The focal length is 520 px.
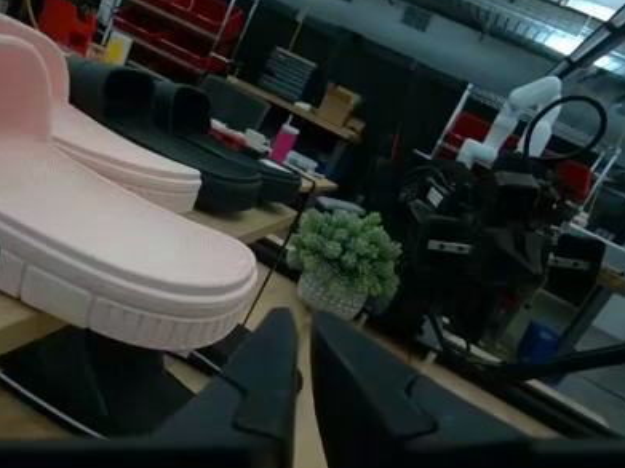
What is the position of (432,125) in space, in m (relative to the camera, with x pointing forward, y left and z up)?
(4.499, -0.987, 0.907)

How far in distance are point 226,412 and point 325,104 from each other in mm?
4564

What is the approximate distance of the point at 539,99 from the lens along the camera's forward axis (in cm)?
243.6

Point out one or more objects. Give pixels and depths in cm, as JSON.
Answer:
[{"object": "pink slide", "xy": [27, 195], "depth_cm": 18.6}]

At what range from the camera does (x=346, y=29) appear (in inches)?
178.99

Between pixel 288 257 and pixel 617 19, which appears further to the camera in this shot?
pixel 617 19

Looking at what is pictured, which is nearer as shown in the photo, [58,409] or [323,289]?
[58,409]

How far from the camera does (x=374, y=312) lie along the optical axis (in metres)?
0.770

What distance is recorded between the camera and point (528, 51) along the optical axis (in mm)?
4494

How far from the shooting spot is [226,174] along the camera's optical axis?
38.3 centimetres

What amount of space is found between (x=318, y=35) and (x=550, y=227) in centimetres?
430.0

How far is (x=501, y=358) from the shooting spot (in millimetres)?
828

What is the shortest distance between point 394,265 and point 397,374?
0.672 metres

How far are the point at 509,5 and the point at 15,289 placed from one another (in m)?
4.903

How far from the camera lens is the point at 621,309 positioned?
4584 mm

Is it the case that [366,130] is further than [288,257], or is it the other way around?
[366,130]

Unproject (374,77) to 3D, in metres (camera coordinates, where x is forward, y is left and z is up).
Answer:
(4.515, -0.513, 1.327)

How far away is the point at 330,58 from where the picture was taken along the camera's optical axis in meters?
4.534
